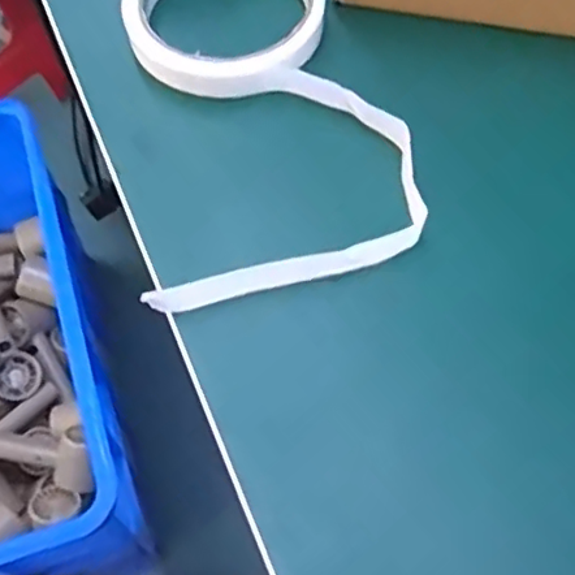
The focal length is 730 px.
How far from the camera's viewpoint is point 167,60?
0.32 metres

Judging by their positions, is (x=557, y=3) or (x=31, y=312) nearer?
(x=557, y=3)

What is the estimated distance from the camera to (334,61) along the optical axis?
0.34m

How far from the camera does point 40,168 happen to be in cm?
79.5

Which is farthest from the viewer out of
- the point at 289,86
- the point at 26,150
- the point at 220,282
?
the point at 26,150

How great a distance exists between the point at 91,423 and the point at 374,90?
1.362ft

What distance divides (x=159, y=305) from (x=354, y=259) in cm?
7.7

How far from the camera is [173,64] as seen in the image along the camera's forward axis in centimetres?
32.0

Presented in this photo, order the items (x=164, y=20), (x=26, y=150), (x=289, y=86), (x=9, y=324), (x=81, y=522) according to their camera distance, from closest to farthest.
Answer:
1. (x=289, y=86)
2. (x=164, y=20)
3. (x=81, y=522)
4. (x=26, y=150)
5. (x=9, y=324)

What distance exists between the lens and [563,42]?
334mm

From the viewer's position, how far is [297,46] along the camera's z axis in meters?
0.32

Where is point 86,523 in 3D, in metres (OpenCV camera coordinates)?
(-0.165, 0.194, 0.600)

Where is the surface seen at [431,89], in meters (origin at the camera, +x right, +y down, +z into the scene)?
(0.067, -0.093, 0.340)

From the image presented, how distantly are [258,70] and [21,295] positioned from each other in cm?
67.2

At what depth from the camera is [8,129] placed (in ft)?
2.64

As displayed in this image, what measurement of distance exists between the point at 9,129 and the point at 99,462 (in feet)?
1.33

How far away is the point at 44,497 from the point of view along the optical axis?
779 millimetres

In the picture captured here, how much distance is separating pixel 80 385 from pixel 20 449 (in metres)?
0.21

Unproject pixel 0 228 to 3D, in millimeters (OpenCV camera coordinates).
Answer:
(-367, -76, 918)

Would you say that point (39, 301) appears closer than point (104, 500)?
No

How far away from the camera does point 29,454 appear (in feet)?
2.63

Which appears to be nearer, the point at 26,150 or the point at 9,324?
the point at 26,150
